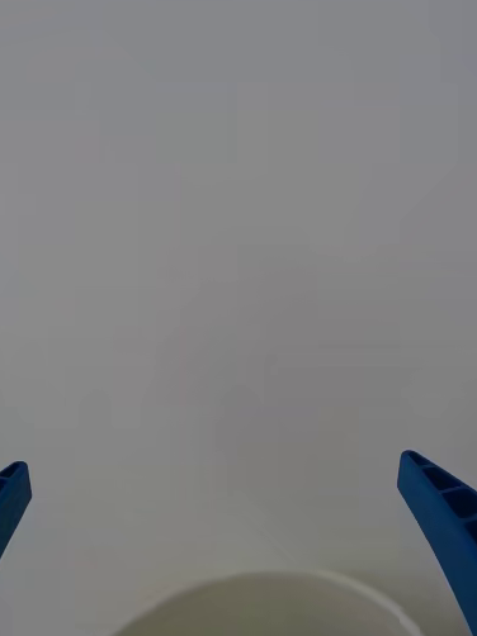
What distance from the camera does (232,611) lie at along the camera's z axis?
319mm

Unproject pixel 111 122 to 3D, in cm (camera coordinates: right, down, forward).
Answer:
(-8.5, -13.0, 32.8)

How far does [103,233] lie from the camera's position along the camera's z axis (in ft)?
1.150

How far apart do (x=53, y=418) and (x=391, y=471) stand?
27.9 centimetres

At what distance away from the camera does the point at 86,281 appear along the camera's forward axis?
0.365m

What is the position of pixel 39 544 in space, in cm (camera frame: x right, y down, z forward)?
(-19.7, 22.6, 47.9)

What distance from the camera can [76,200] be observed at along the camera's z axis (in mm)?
355

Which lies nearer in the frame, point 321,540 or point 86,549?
point 321,540

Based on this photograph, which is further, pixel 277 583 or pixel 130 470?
pixel 130 470

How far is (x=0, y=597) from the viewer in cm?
54.0

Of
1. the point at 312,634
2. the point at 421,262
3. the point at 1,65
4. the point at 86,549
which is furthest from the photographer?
the point at 86,549

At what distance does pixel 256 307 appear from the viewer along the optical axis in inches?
11.93

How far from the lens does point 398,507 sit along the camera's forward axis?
0.295 metres

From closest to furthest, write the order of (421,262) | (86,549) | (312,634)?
(421,262), (312,634), (86,549)

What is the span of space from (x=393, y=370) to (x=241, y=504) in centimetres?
15.0

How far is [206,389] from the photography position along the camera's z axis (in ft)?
1.102

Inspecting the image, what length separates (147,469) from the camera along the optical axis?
1.245 feet

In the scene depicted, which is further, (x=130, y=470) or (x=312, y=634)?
(x=130, y=470)

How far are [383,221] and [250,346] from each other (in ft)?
0.358

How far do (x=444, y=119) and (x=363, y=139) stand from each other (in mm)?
38

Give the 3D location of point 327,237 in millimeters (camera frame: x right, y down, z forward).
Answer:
(48, -44, 274)

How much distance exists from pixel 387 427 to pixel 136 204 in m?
0.212

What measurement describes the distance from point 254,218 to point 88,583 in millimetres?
384
